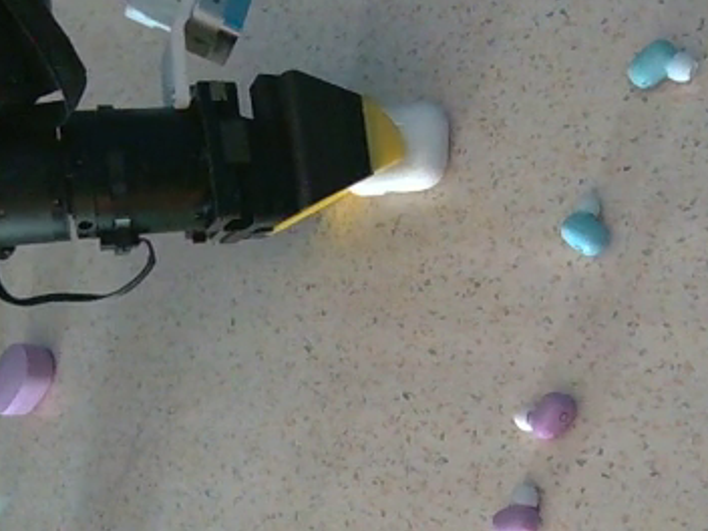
Report the depth value at the spot at (352,475).
=> I'd estimate 40.7 cm.
When you look at this picture and think about how far things are from the camera, which would you say is nearer, the spot at (698,103) or the spot at (365,23)?
=> The spot at (698,103) is closest.
Along the viewing direction, how far away is the purple case at (21,379)?
=> The depth is 58.1 cm.
Need the farther of the spot at (280,200) and the spot at (334,266) from the camera.
=> The spot at (334,266) is the farther one.
Check whether the distance from the camera to the spot at (385,324) exceeds 30 cm.
=> yep
What's the z-distance of the spot at (3,141) from the camera?
=> I'd estimate 31.7 cm.
